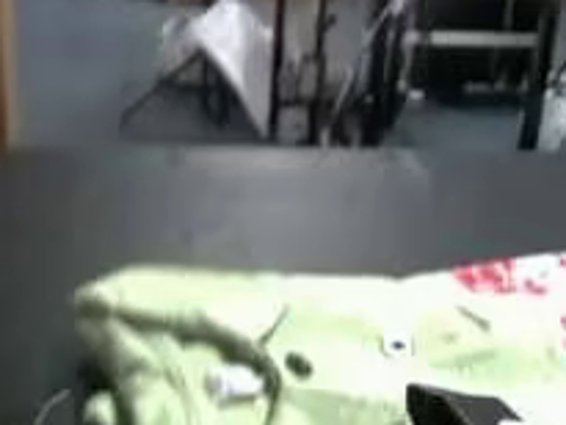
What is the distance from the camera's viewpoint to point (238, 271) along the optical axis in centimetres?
53.9

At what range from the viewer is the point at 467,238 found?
0.615 m

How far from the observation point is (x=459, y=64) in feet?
14.156

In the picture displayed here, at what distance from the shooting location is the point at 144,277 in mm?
440

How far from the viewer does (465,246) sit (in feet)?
1.969

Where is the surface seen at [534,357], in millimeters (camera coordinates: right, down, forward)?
(106, 62, 400)

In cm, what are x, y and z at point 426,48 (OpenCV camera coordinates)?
(65.3, -75.9, 425.0)

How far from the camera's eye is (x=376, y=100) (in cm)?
251.6

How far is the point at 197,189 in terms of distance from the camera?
2.149 feet

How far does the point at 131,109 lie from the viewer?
3.591 m

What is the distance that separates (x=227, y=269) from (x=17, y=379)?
0.163m

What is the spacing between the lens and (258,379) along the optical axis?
1.227 ft

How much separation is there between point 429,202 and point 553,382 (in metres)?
0.287

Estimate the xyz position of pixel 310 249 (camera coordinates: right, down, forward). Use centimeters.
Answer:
(1.6, 2.3, 57.6)
